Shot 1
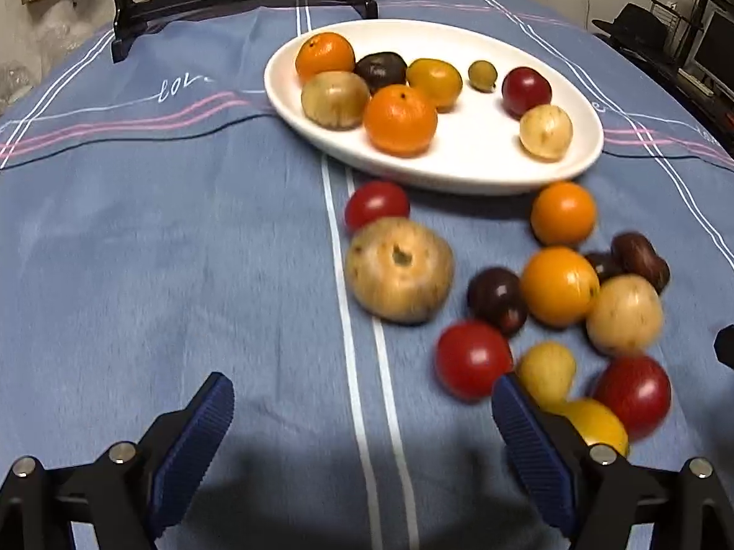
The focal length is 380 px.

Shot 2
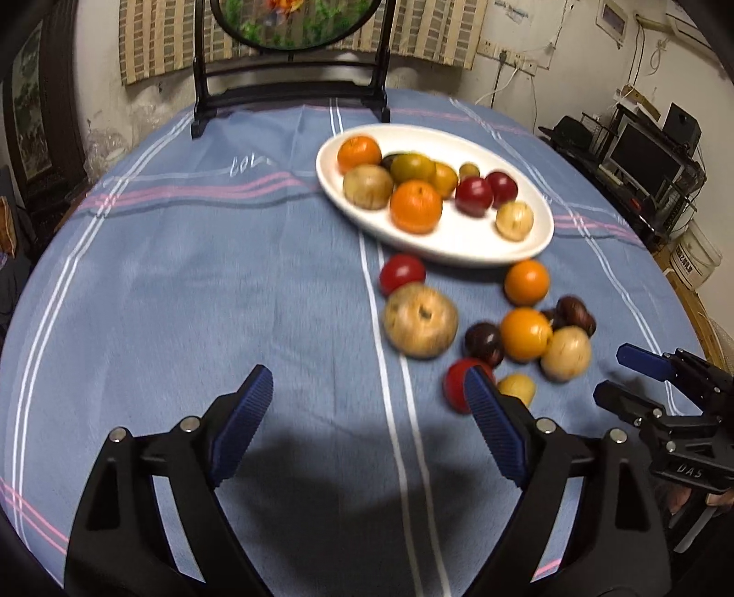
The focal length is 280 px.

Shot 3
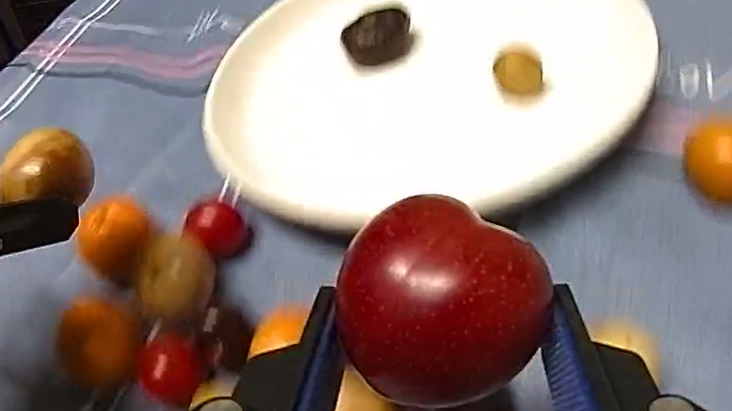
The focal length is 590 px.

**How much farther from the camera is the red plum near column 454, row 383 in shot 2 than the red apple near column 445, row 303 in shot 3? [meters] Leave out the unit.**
0.043

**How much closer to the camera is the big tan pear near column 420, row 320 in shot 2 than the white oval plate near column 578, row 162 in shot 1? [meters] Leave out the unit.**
0.041

